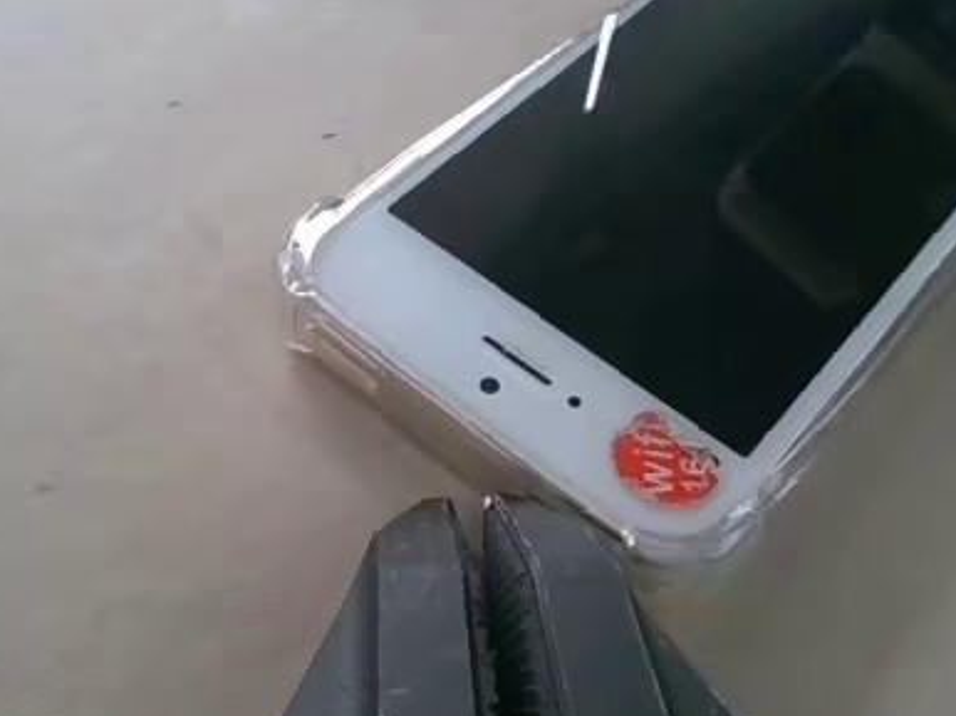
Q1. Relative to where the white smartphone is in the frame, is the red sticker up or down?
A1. down

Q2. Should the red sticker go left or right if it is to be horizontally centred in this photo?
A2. left

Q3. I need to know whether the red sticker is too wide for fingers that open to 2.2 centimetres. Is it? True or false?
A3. false

